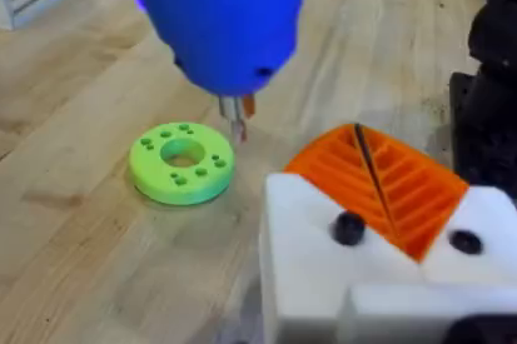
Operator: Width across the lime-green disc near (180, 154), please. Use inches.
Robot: Roughly 3.4 inches.
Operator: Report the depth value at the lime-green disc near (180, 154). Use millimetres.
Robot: Roughly 403 millimetres.
